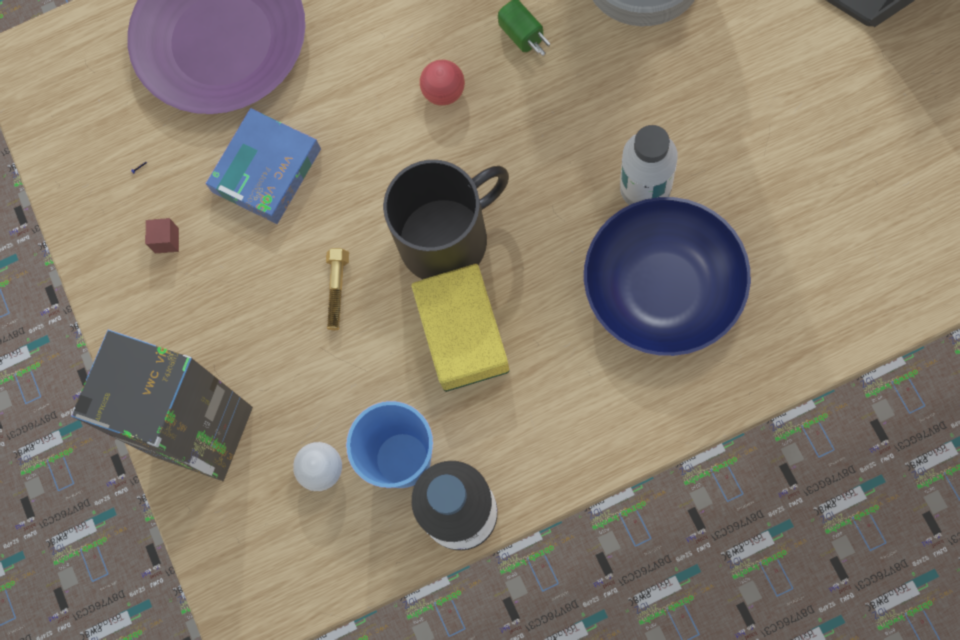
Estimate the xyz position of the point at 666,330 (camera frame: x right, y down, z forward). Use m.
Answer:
(0.168, 0.009, 1.168)

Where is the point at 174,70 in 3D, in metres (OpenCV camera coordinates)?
(-0.299, -0.245, 1.271)

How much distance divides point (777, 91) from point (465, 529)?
1.698 feet

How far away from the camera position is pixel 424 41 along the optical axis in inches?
49.86

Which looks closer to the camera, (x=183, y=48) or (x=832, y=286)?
(x=832, y=286)

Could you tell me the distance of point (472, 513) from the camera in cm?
103.7

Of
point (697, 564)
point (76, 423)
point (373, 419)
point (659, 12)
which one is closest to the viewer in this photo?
point (373, 419)

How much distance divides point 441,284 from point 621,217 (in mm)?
174

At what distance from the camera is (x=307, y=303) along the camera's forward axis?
1.206m

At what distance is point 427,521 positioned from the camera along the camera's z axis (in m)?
1.043

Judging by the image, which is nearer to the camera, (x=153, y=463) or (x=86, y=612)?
(x=153, y=463)

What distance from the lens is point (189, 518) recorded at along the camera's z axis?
1161 mm

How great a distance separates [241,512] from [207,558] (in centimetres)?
5.0

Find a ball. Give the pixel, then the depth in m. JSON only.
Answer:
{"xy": [317, 466], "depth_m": 1.122}

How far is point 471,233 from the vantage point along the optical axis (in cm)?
111.7

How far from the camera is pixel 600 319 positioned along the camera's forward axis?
1146 mm

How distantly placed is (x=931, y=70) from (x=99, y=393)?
2.645 feet

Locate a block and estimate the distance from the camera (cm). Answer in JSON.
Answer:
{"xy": [162, 235], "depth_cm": 120.2}

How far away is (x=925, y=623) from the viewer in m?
1.920
